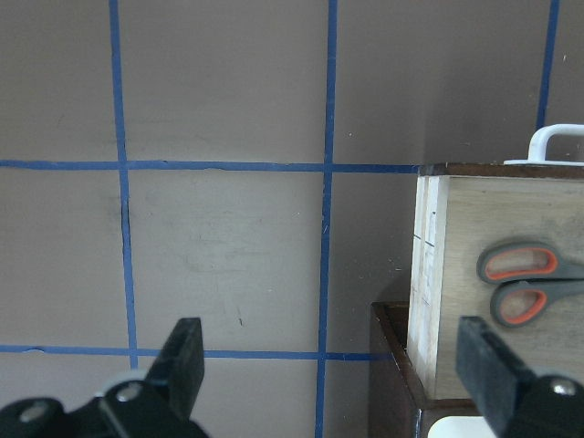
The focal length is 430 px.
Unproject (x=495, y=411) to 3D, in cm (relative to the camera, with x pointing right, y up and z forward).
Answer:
(5.2, -5.1, 11.2)

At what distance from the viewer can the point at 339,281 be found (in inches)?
20.30

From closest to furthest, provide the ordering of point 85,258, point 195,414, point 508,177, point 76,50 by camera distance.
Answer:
1. point 508,177
2. point 76,50
3. point 85,258
4. point 195,414

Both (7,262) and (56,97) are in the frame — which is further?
(7,262)

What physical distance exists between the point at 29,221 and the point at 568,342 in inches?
23.25

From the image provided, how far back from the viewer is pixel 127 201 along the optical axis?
500 mm

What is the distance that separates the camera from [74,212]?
50.2 cm

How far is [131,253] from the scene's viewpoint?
0.511 metres

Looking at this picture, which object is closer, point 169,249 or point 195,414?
point 169,249

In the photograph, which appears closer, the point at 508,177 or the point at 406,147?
the point at 508,177

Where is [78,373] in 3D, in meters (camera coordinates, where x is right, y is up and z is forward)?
(-0.280, -0.197, 0.539)

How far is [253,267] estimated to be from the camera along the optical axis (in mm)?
513

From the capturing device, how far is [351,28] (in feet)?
1.529

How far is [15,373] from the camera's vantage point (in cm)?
54.0

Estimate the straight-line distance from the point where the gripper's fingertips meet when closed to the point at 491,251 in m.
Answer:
0.244

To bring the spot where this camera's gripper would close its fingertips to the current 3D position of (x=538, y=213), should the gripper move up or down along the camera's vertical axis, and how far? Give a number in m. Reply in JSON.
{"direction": "up", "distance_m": 0.043}

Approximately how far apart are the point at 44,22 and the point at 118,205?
0.705ft

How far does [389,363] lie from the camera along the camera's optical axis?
413 mm

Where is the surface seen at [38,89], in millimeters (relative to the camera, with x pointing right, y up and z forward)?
(-293, 145, 479)

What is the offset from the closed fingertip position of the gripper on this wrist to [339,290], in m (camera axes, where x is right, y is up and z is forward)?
(0.038, -0.049, 0.358)

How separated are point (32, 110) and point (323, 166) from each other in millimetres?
337

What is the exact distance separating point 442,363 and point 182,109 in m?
0.373

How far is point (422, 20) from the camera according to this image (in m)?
0.465

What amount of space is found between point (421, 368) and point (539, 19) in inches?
15.47

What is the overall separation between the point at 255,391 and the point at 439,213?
1.125 feet

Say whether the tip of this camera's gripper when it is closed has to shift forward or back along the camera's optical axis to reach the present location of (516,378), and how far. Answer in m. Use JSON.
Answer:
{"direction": "back", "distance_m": 0.053}

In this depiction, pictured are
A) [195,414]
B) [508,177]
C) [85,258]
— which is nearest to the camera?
[508,177]
